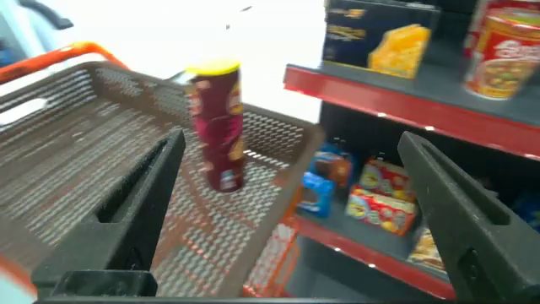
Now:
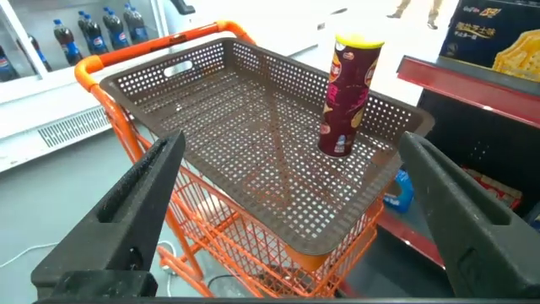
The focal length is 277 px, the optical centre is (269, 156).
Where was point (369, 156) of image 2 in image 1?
[265, 182]
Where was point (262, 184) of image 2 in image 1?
hidden
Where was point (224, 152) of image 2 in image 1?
hidden
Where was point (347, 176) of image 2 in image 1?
[243, 213]
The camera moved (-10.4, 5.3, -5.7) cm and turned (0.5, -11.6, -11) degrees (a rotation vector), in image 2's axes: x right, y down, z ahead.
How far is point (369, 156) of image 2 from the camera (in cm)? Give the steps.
In image 1: (265, 182)
Lens distortion: small
With the camera's turn undone = (265, 182) rotated by (-0.5, 11.6, 11) degrees = (316, 189)
Parallax in x = 316 - 369 = -53 px
Pixels from centre = 316 - 269 = 47 px
Depth = (focal length × move right - pixels from centre × move ahead) / parallax = (277 × (-10.4) - 47 × (-5.7)) / (-53) = (-2880.8 - (-267.9)) / (-53) = -2612.9 / (-53) = 49.3 cm
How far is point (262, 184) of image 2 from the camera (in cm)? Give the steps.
In image 1: hidden, so can't triangulate
Depth by eye ≈ 46.4 cm
